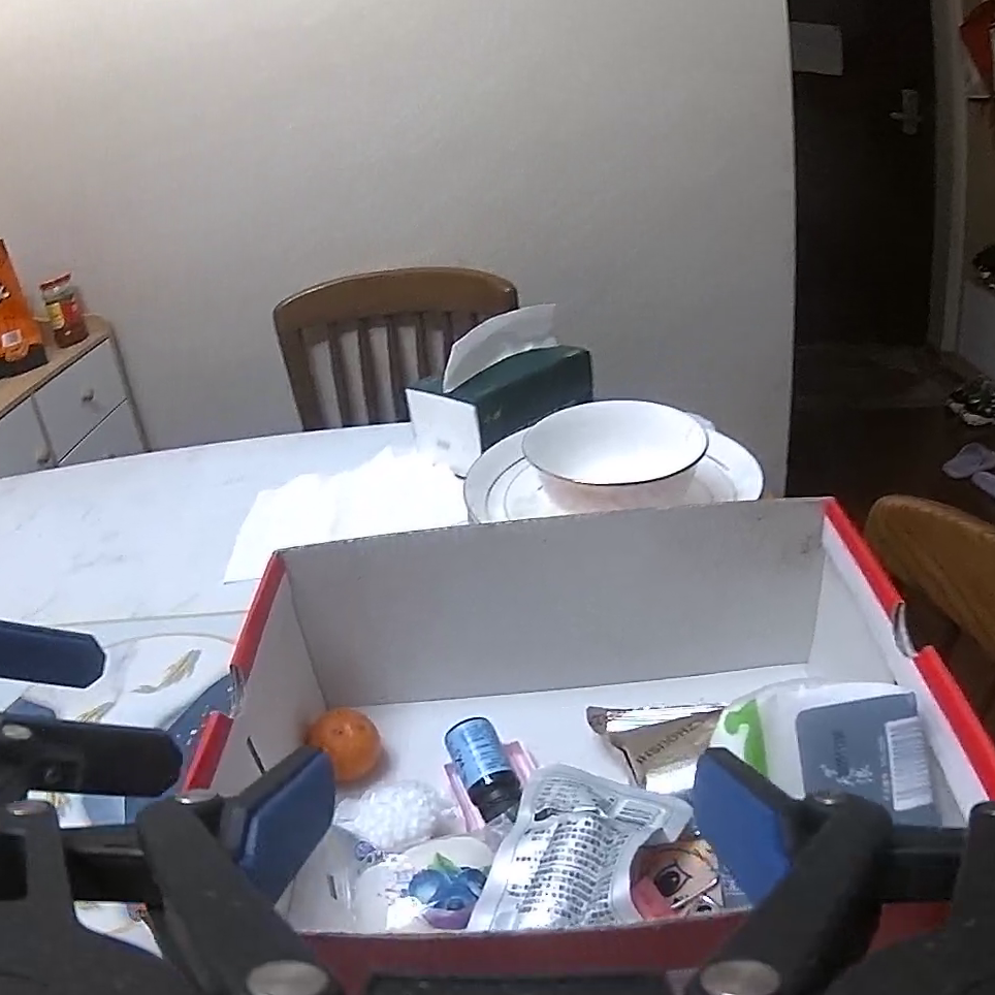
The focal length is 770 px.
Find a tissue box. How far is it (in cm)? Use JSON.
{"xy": [542, 381], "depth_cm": 63.6}
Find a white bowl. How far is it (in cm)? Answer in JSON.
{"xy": [599, 455], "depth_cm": 50.8}
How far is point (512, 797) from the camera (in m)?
0.337
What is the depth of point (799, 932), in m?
0.063
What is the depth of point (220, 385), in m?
1.395
